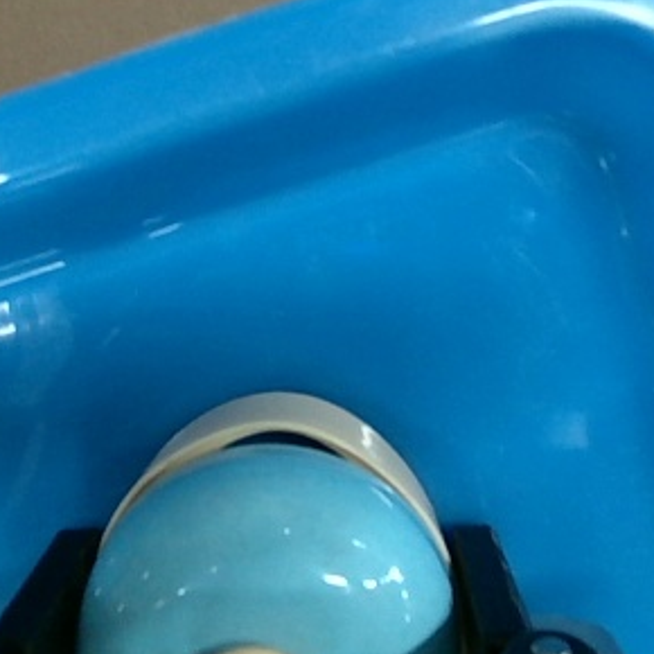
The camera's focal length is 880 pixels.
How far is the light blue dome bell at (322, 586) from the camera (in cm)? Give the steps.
Real size ≈ 5.4 cm
Edge pixels: (89, 586), (452, 586)
Size in the image = 452 − 89 = 363 px
Distance from the camera = focal length × real size / size in the image = 880 × 5.4 / 363 = 13.1 cm
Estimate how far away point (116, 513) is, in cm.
14.5
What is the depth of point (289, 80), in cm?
12.2
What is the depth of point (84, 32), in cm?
15.8
